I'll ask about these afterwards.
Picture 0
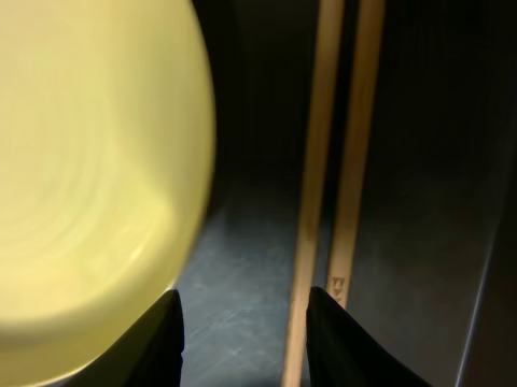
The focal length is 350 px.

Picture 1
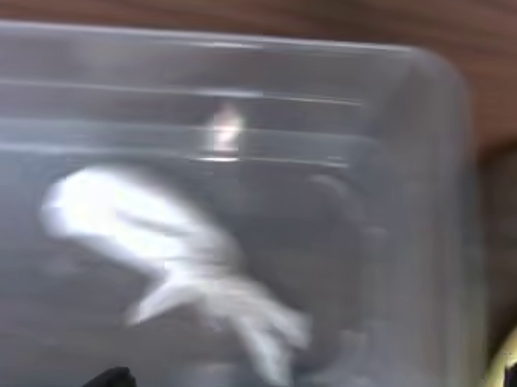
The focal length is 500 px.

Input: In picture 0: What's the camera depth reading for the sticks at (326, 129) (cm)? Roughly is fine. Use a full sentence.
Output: The distance between the lens and the sticks at (326, 129) is 12 cm.
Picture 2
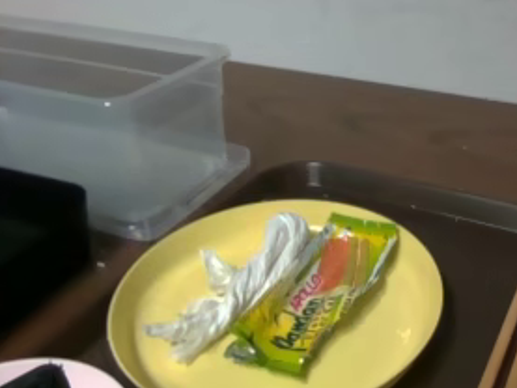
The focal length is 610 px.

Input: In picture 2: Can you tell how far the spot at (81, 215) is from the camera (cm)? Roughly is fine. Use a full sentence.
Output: The camera is separated from the spot at (81, 215) by 41 cm.
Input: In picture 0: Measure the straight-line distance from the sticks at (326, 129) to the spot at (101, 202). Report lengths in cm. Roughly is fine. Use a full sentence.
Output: Measured in 3D, the distance from the sticks at (326, 129) to the spot at (101, 202) is 8 cm.
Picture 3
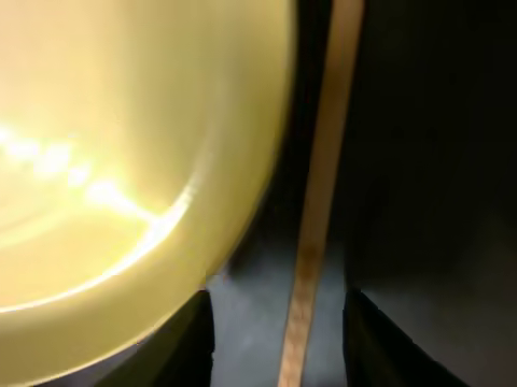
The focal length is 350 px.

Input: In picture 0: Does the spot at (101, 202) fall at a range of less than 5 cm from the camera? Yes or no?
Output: no
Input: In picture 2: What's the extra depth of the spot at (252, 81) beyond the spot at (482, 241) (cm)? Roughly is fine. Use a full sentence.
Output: With the spot at (482, 241) set to zero depth, the spot at (252, 81) sits at 31 cm.
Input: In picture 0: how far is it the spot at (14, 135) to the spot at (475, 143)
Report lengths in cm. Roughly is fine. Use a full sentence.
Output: The distance from the spot at (14, 135) to the spot at (475, 143) is 16 cm.
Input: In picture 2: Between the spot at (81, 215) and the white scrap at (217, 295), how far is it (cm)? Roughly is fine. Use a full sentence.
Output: The actual distance between the white scrap at (217, 295) and the spot at (81, 215) is close to 11 cm.
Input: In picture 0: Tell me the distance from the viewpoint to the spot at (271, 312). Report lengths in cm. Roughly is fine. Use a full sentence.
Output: The camera is separated from the spot at (271, 312) by 13 cm.
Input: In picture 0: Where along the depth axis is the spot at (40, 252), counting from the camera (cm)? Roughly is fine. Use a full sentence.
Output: The spot at (40, 252) has a depth from the camera of 13 cm.
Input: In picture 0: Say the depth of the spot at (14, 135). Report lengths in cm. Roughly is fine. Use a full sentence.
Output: Measured from the camera, the spot at (14, 135) is 12 cm away.
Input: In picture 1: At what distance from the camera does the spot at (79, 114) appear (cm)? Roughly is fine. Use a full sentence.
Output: The spot at (79, 114) is at a depth of 22 cm.
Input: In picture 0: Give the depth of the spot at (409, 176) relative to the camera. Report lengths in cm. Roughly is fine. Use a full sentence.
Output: The photo places the spot at (409, 176) at a depth of 12 cm.
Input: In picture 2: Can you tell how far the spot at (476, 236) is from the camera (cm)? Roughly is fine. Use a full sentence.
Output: The distance between the lens and the spot at (476, 236) is 39 cm.
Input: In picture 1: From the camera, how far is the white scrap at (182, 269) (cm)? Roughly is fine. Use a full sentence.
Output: The depth of the white scrap at (182, 269) is 22 cm.
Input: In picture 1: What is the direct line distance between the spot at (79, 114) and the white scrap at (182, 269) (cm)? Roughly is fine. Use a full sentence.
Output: A string stretched from the spot at (79, 114) to the white scrap at (182, 269) would measure 8 cm.
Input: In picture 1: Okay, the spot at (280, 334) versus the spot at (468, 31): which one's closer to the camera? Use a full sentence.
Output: Comparing the spot at (280, 334) and the spot at (468, 31), the smaller distance from the camera belongs to the spot at (280, 334).
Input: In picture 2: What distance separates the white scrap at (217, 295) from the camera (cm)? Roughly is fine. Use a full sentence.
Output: The range from the camera to the white scrap at (217, 295) is 37 cm.
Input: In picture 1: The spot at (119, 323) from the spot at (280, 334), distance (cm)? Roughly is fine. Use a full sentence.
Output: A straight line from the spot at (119, 323) to the spot at (280, 334) would be 7 cm long.
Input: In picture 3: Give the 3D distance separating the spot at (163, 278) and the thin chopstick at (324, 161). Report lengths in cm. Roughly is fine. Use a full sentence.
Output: The distance of the spot at (163, 278) from the thin chopstick at (324, 161) is about 6 cm.
